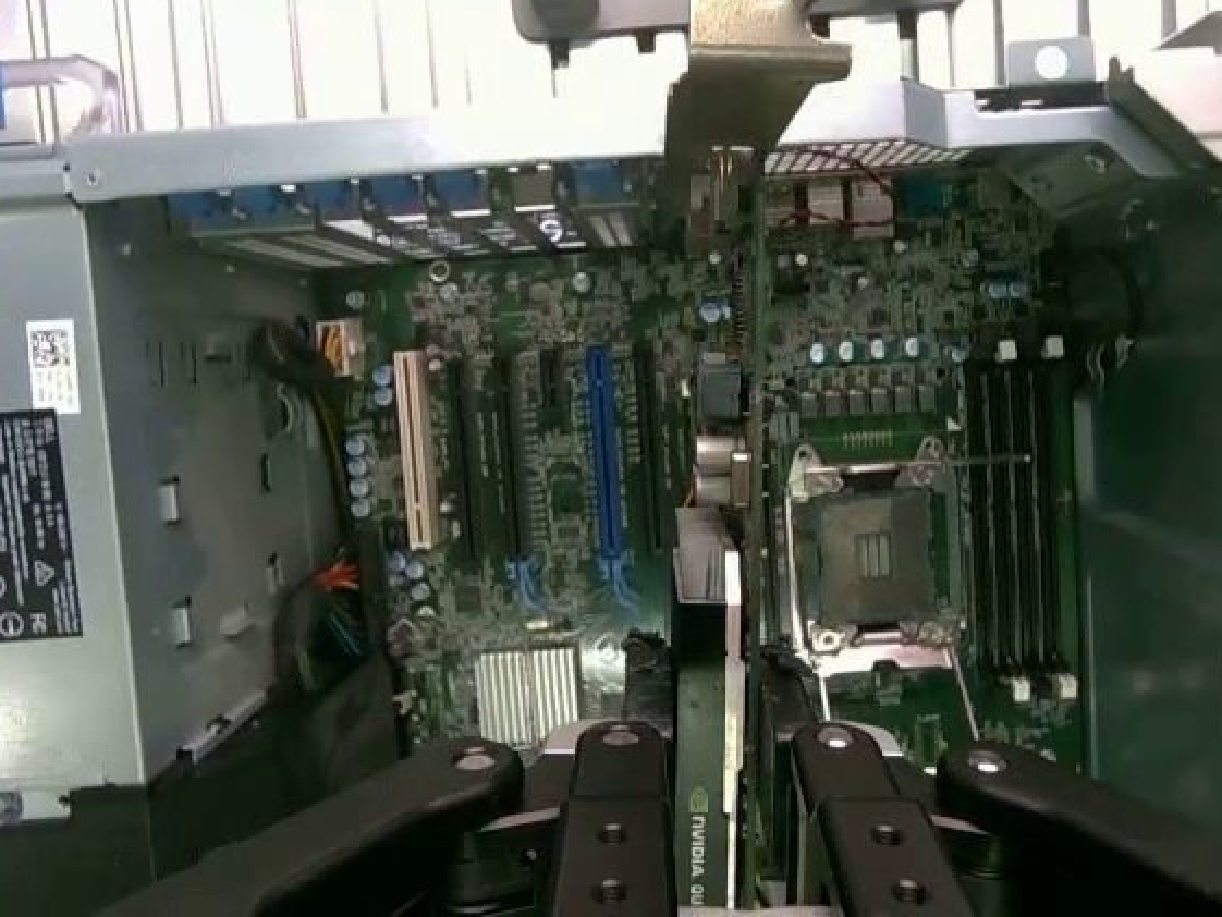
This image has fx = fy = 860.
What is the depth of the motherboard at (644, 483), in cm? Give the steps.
True span ≈ 31.6 cm
Opposite edges: (351, 495), (1070, 466)
Span in the image = √((1070 − 351)² + (495 − 466)²) = 720 px
Depth = focal length × true span ÷ span in the image = 860 × 31.6 ÷ 720 = 37.7 cm
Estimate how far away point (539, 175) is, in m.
0.267
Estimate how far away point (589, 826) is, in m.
0.087
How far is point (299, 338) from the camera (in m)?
0.342
